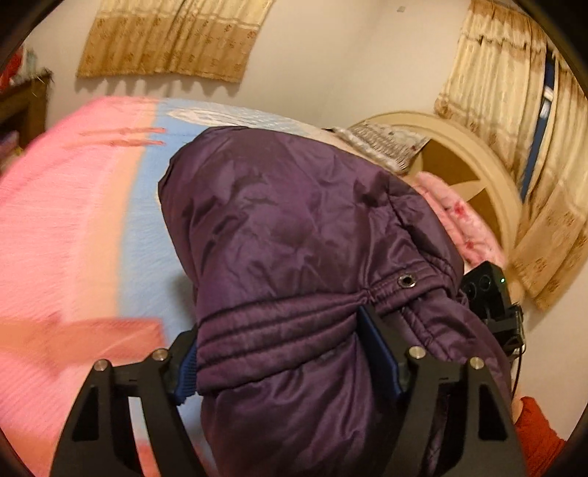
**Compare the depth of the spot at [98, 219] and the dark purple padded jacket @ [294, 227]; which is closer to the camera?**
the dark purple padded jacket @ [294, 227]

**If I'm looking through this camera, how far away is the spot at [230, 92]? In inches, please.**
63.1in

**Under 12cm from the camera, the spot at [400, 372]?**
yep

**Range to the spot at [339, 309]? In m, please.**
0.098m

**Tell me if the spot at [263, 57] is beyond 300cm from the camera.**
nope

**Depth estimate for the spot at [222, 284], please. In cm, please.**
8.9cm

